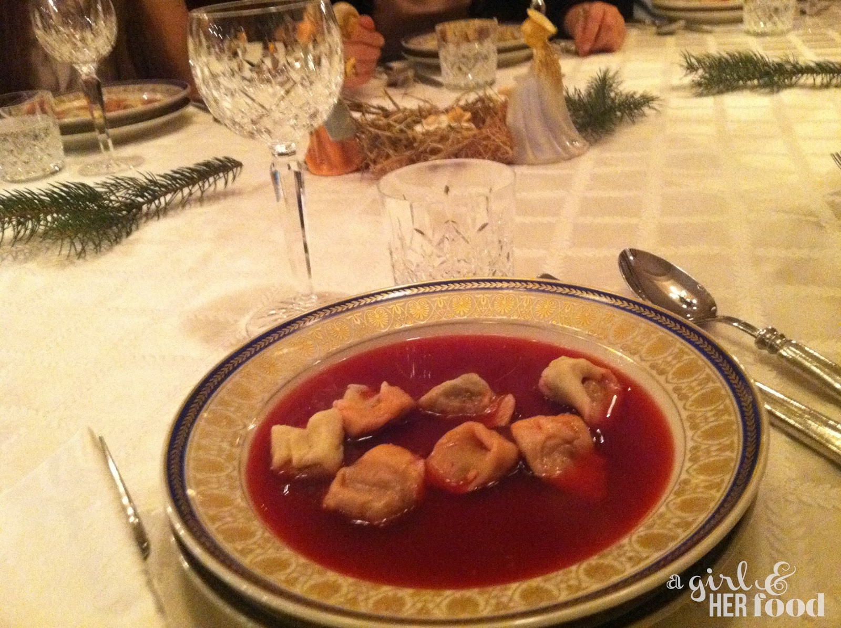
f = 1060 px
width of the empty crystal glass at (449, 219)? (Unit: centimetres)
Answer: 7.5 centimetres
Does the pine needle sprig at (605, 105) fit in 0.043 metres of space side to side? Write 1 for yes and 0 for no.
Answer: 0
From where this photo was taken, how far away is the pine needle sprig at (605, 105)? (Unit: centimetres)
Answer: 92.9 centimetres
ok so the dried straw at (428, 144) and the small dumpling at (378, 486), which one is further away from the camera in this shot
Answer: The dried straw
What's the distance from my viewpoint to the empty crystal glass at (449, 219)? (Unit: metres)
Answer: 0.629 metres
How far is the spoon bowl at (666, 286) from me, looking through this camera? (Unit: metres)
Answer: 0.616 metres
